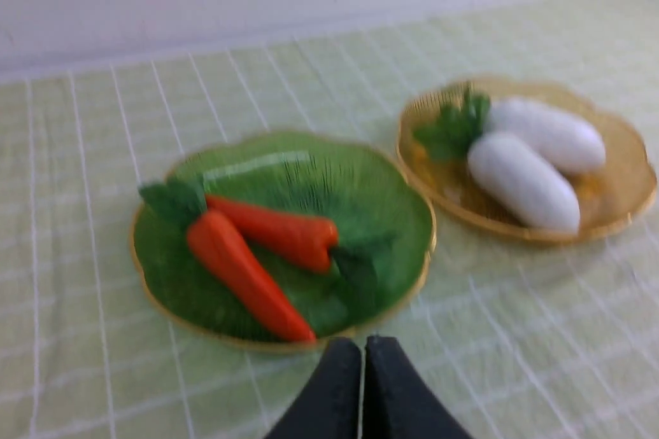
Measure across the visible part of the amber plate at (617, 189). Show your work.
Real size ~ 24.6 cm
Edges: (397, 145), (656, 176)
Size in the image = sqrt((656 - 397)**2 + (176 - 145)**2) = 261 px
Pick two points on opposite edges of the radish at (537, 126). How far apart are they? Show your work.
Real size ~ 12.6 cm
Edges: (494, 102), (604, 163)
Size in the image = sqrt((604 - 494)**2 + (163 - 102)**2) = 126 px
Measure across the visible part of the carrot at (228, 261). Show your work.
Real size ~ 3.5 cm
Edges: (214, 275), (247, 245)
Size in the image = sqrt((247 - 214)**2 + (275 - 245)**2) = 45 px
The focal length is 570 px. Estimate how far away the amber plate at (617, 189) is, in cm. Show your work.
Depth = focal length * real size / size in the image = 570 * 24.6 / 261 = 53.7 cm
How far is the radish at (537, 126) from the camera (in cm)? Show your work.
Depth = focal length * real size / size in the image = 570 * 12.6 / 126 = 57.0 cm
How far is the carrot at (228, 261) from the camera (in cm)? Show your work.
Depth = focal length * real size / size in the image = 570 * 3.5 / 45 = 44.3 cm
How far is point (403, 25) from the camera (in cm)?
82.6
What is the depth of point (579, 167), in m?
0.57
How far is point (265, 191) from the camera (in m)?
0.55
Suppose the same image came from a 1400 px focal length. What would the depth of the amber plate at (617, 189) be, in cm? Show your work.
Depth = focal length * real size / size in the image = 1400 * 24.6 / 261 = 132.0 cm
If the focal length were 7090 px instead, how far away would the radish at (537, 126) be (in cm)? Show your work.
Depth = focal length * real size / size in the image = 7090 * 12.6 / 126 = 709.0 cm
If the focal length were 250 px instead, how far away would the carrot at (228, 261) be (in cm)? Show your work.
Depth = focal length * real size / size in the image = 250 * 3.5 / 45 = 19.4 cm
